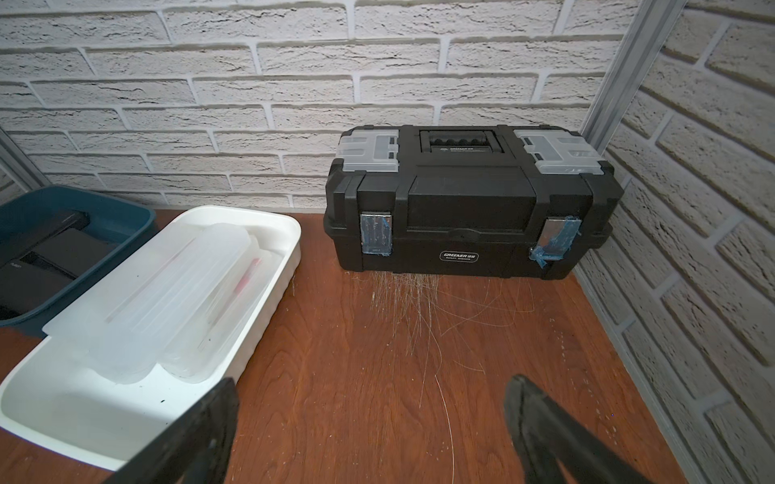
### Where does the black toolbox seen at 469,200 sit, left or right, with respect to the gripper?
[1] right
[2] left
1

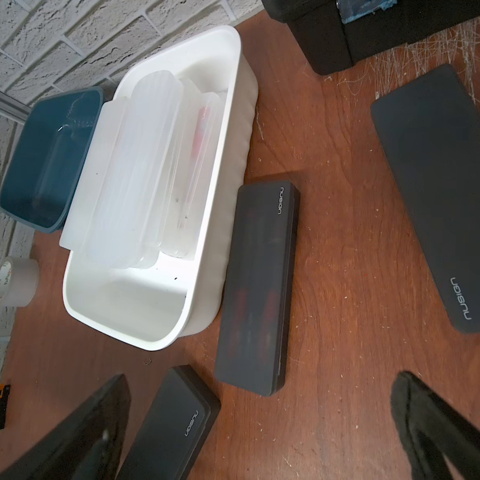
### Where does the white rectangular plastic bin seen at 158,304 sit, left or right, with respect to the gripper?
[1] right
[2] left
2

